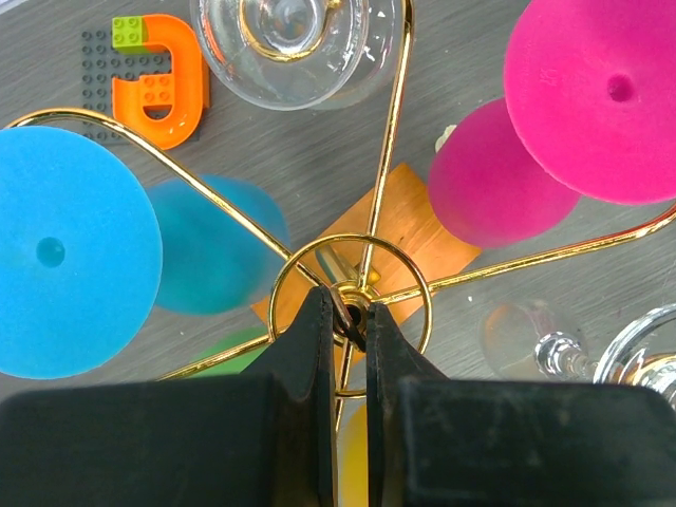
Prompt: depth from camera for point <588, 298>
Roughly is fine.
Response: ~45 centimetres

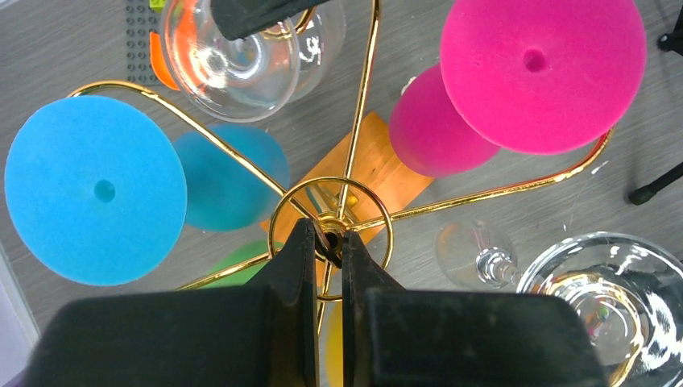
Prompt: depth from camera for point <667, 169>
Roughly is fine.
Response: ~45 centimetres

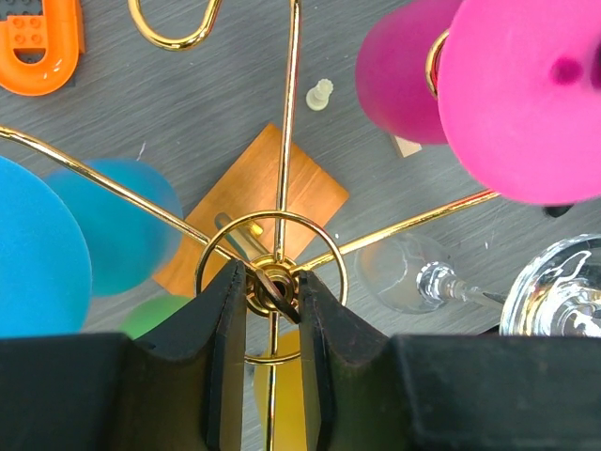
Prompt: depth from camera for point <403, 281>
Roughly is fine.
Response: ~49 centimetres

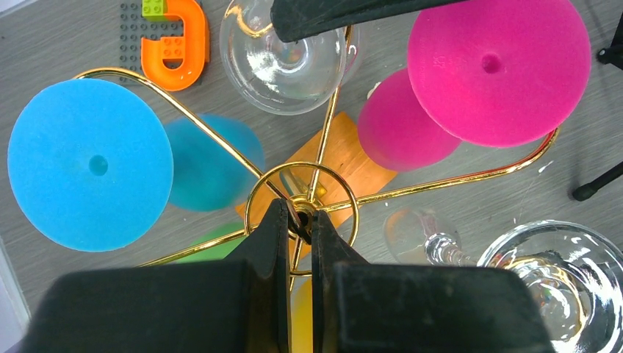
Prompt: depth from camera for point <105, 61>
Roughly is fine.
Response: ~50 centimetres

